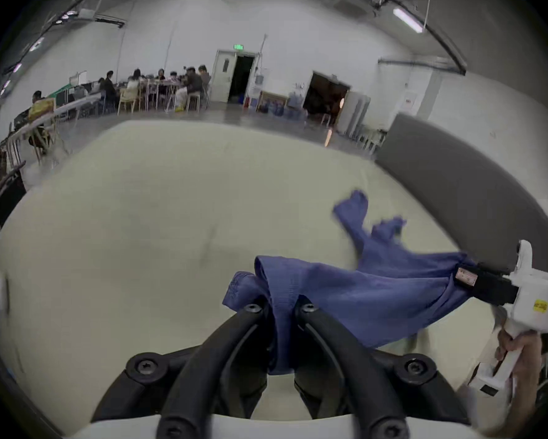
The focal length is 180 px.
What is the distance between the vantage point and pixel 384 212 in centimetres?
60.3

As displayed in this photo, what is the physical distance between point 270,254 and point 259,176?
31.8cm

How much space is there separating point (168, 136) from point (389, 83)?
8.781 m

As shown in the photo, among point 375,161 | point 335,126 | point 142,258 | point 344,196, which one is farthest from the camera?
point 335,126

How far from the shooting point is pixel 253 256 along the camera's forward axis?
0.322 meters

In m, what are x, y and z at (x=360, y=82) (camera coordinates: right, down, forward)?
(3.439, -5.515, 5.105)

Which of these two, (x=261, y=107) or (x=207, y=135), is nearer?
(x=207, y=135)

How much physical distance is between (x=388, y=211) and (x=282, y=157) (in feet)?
1.686

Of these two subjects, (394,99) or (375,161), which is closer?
(375,161)

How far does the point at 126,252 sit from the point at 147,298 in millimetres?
108

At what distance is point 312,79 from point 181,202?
745.2cm

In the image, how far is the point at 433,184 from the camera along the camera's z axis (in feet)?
2.425

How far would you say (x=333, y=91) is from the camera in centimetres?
564.0

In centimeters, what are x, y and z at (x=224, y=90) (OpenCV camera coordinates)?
(-187.8, -475.7, 526.8)

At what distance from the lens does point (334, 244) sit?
399 millimetres

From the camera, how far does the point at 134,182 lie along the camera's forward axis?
39.5 cm

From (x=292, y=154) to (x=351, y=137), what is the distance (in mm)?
6385

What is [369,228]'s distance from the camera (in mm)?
488

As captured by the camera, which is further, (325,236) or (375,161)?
(375,161)

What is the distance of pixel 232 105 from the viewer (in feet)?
18.193

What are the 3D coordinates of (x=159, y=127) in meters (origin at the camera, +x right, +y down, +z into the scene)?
(-0.678, -0.538, 0.806)

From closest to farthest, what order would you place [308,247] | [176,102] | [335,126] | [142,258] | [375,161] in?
[142,258] < [308,247] < [375,161] < [176,102] < [335,126]

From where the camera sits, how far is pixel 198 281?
10.12 inches
